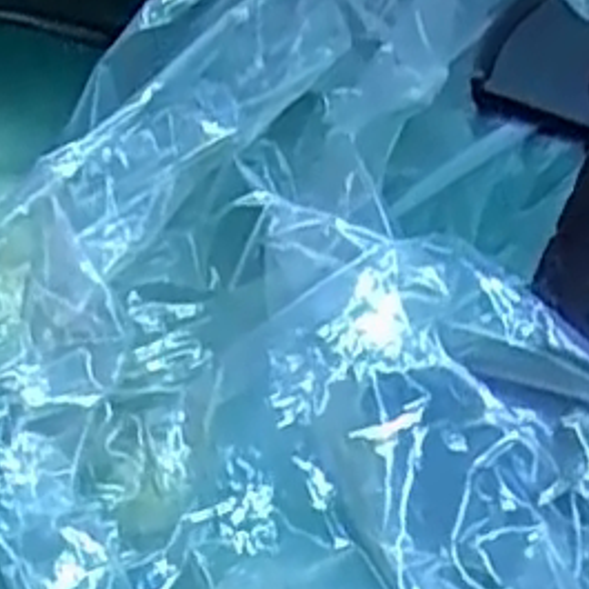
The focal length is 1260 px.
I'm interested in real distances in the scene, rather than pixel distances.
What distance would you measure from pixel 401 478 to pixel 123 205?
15.0 cm

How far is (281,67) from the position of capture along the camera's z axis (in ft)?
1.428

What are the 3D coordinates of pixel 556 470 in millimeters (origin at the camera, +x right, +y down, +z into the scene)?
(68, 46, 325)

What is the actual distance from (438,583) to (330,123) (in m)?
0.183

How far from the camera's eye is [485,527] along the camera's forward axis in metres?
0.306

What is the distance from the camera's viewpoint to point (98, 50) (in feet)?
1.378

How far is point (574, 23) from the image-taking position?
46.9cm

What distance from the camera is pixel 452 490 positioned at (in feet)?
1.032

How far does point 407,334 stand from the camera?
34.6 centimetres

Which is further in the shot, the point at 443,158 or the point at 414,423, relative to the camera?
the point at 443,158

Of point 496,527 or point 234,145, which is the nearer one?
point 496,527

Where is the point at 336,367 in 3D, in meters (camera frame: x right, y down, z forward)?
(0.011, 0.020, 0.340)

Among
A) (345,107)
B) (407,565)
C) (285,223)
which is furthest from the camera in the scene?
(345,107)

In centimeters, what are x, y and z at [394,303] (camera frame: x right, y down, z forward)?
(2.8, 0.3, 34.9)

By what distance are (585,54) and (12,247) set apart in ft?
0.709

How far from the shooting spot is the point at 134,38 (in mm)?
417

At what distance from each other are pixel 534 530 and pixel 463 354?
0.188 ft

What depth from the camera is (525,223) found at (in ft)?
1.359

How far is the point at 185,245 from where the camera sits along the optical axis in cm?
41.5

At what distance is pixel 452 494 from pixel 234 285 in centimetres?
10.9

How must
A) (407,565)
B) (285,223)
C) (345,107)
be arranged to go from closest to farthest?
(407,565), (285,223), (345,107)

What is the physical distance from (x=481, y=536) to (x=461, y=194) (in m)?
0.154
